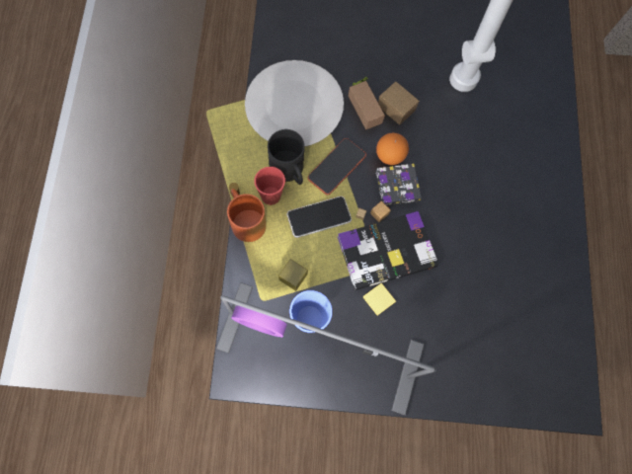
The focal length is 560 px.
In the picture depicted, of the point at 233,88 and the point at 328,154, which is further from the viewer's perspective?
the point at 233,88

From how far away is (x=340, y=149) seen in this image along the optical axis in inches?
54.93

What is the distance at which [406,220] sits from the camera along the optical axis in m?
1.332

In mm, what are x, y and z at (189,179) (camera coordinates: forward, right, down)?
(2270, -523, -239)

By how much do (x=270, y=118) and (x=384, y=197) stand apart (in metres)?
0.355

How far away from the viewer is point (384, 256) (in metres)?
1.303

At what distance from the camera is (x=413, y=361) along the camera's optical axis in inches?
40.12

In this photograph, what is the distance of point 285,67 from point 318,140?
0.228 meters

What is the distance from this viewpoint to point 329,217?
1.341 m

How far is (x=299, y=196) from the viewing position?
1.363 metres

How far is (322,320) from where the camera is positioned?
1.165 meters

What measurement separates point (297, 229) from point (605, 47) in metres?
1.937

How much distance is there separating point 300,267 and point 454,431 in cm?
112.0

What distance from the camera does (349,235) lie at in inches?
51.76

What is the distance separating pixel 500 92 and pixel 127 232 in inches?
43.96

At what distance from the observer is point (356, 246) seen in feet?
4.290

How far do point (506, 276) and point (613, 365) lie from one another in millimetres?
1094

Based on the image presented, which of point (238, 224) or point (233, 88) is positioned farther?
point (233, 88)

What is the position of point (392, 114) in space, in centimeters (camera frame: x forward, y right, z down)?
(141.8, 19.2, -30.9)

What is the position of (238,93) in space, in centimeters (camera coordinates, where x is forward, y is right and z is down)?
(239.8, -33.6, -62.3)
